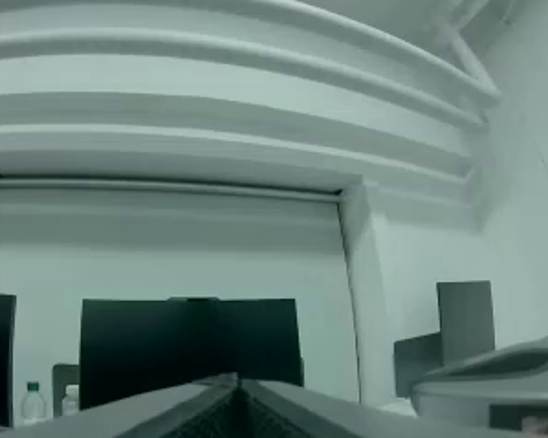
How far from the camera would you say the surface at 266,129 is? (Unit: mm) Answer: ~1268 mm
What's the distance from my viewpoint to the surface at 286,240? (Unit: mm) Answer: ~1311 mm
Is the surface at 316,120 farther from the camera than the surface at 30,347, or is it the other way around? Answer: the surface at 316,120
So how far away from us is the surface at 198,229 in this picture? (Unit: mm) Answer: ~1177 mm
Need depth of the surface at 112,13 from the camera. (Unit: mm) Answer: ~1163 mm
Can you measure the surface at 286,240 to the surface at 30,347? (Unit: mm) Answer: ~1194 mm
